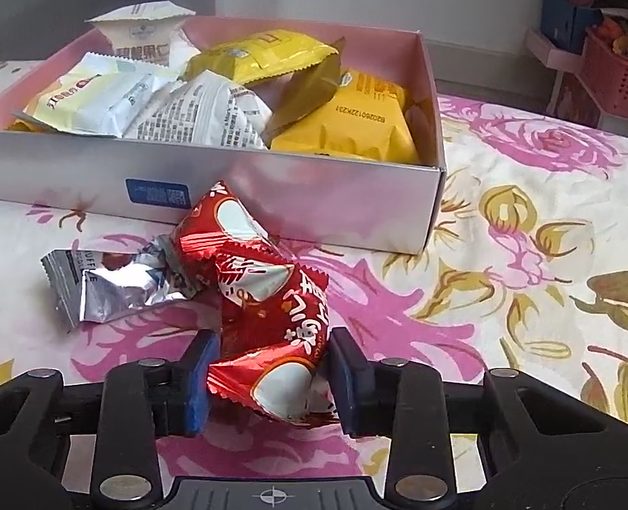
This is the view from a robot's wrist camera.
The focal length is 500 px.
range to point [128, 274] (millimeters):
183
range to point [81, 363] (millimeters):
174
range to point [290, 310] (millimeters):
138
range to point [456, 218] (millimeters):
252
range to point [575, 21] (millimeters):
825
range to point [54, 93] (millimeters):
218
